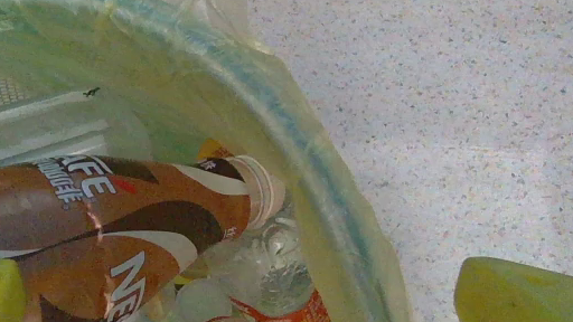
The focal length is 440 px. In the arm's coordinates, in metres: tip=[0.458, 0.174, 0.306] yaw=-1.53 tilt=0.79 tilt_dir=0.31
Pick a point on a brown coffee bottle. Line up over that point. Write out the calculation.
Brown coffee bottle: at (84, 225)
Where the gripper would land: (327, 258)
Error right in the image ≈ -0.048 m
Error up in the image ≈ 0.013 m
Image right, in the arm's axes = (cos(yaw), sin(yaw)) = (cos(-1.53), sin(-1.53)) = (0.041, -0.999)
Image up, in the arm's axes = (-sin(yaw), cos(yaw)) = (0.999, 0.041)
Move = error right × image right + error up × image up = -0.048 × (0.041, -0.999) + 0.013 × (0.999, 0.041) = (0.011, 0.048) m
Goal = tip + move = (0.458, 0.174) + (0.011, 0.048) = (0.469, 0.222) m
Distance to move = √(0.011² + 0.048²) = 0.049 m
Lined up before the move (within 0.02 m)? 0.049 ≥ 0.02, so no
